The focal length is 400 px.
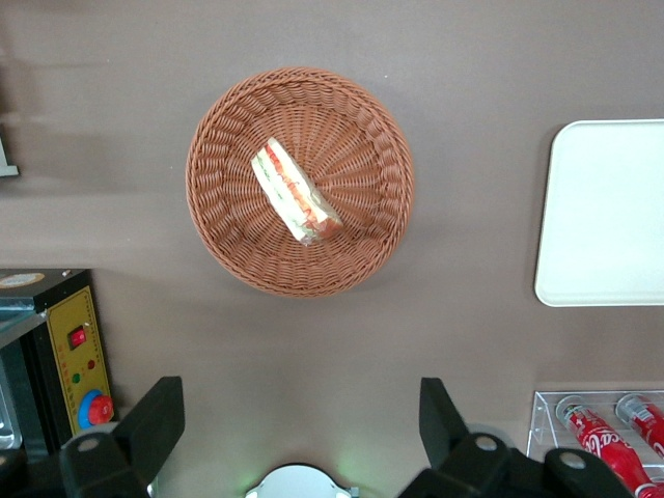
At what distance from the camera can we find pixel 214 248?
541mm

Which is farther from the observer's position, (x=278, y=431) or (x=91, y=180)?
(x=278, y=431)

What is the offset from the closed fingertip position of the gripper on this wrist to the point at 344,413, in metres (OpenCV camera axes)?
(0.029, 0.214, 0.510)

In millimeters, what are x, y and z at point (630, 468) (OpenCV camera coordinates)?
(386, 280, 525)

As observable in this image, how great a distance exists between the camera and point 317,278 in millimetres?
568

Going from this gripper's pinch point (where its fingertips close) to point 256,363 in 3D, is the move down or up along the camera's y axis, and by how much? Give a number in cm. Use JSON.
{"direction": "down", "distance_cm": 12.4}

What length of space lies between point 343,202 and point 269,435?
1.386 feet

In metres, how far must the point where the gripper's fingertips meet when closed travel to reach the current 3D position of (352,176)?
0.42

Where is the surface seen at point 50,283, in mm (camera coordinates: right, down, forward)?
(-386, 40, 543)

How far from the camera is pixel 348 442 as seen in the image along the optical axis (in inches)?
27.19

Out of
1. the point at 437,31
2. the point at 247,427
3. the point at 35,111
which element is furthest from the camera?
the point at 247,427

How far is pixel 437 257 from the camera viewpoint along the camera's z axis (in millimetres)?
594

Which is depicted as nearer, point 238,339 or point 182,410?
point 182,410

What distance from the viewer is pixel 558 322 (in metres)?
0.62

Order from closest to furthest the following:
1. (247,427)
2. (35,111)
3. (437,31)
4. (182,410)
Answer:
(182,410)
(437,31)
(35,111)
(247,427)

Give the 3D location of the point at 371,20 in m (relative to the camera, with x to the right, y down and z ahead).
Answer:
(0.047, -0.297, 0.507)

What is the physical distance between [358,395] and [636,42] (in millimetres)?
627

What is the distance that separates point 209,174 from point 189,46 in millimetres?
167

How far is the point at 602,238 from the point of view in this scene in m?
0.58

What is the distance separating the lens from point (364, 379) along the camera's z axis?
0.66 metres

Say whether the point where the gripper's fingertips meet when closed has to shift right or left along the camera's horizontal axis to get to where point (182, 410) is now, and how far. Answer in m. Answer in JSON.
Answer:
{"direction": "left", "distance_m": 0.046}

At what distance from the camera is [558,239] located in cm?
58.0

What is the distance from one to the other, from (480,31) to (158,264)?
55.0 centimetres

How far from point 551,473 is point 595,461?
1.1 cm

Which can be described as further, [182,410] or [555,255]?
[555,255]

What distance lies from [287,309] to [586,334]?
46.8cm

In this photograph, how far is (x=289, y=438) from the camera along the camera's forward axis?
2.265ft
